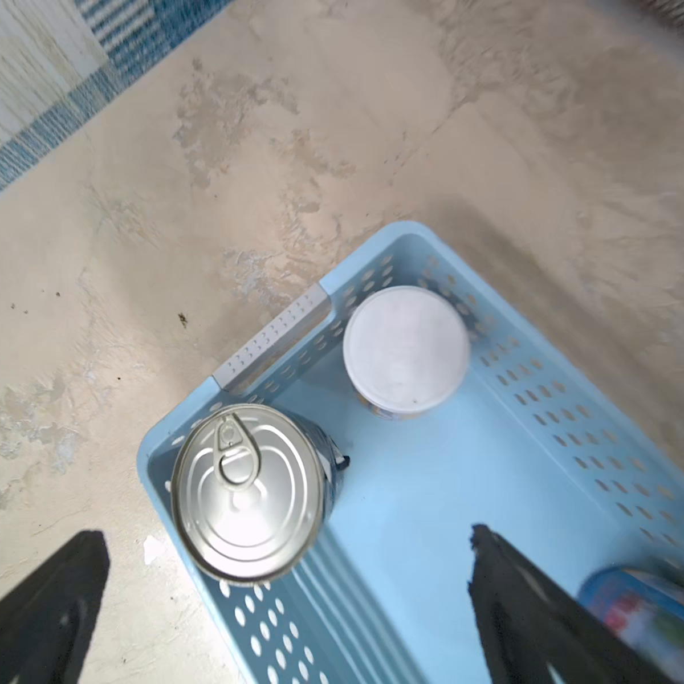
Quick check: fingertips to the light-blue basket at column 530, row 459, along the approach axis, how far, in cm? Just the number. 13.2
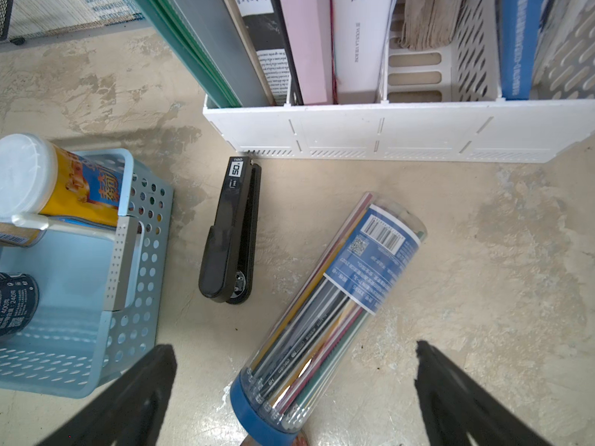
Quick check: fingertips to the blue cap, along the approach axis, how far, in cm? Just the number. 4.2
